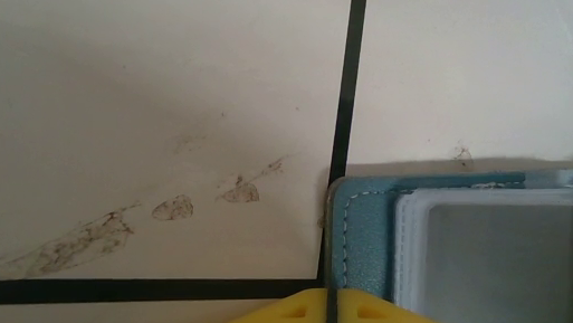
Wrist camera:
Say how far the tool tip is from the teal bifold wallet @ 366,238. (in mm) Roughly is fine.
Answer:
Around 17 mm to the teal bifold wallet @ 366,238.
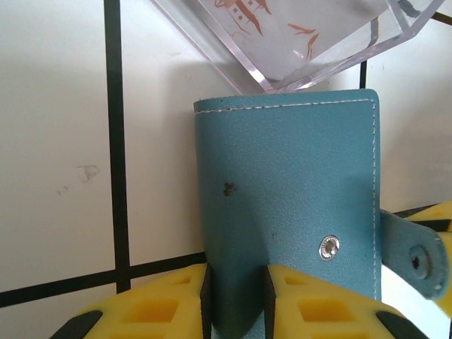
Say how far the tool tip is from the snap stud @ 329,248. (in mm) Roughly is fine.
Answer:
Around 33 mm to the snap stud @ 329,248.
